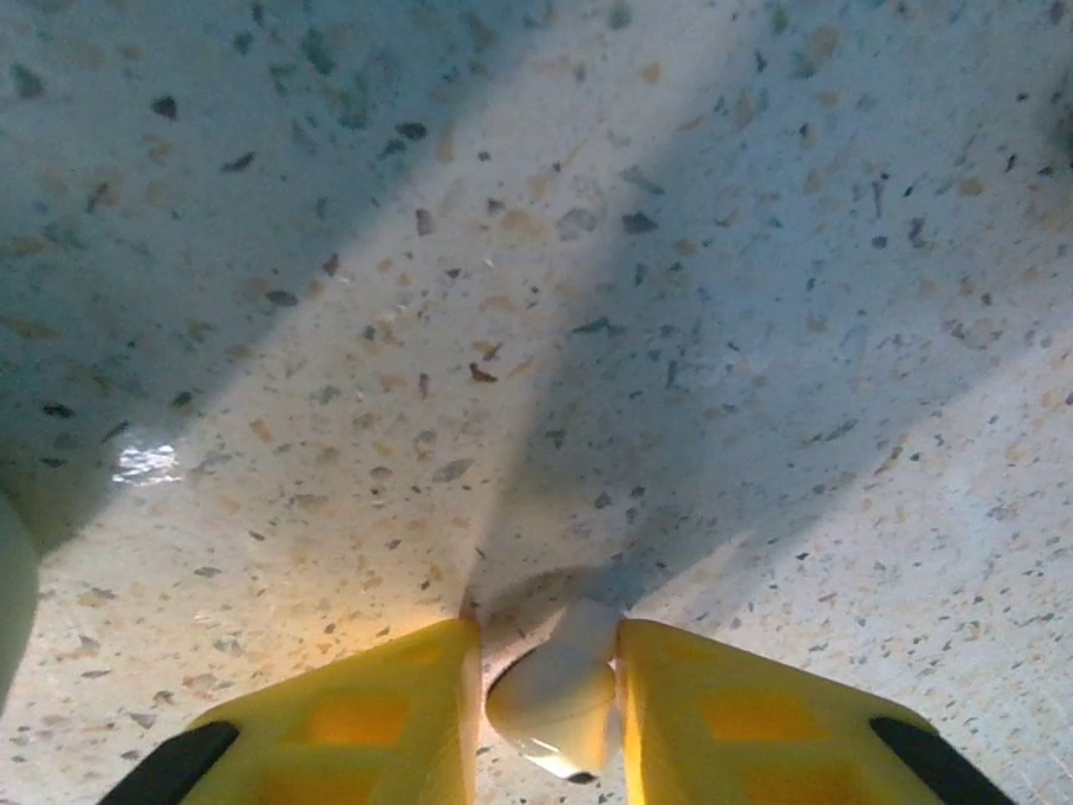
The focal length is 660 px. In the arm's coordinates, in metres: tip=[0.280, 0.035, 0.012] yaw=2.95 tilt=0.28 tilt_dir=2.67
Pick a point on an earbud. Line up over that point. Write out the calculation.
Earbud: pixel (549, 703)
Going straight down, the gripper lands at: (548, 653)
Offset right in the image ≈ -0.002 m
Offset up in the image ≈ 0.002 m
Image right, in the arm's axes = (cos(yaw), sin(yaw)) = (cos(2.95), sin(2.95)) = (-0.982, 0.190)
Image up, in the arm's axes = (-sin(yaw), cos(yaw)) = (-0.190, -0.982)
Move = offset right · image right + offset up · image up = -0.002 · (-0.982, 0.190) + 0.002 · (-0.190, -0.982) = (0.002, -0.002) m
Target = tip + move = (0.280, 0.035) + (0.002, -0.002) = (0.282, 0.033) m
Length of the move = √(0.002² + (-0.002)²) = 0.003 m
Lined up before the move (within 0.02 m)? 0.003 < 0.02, so yes
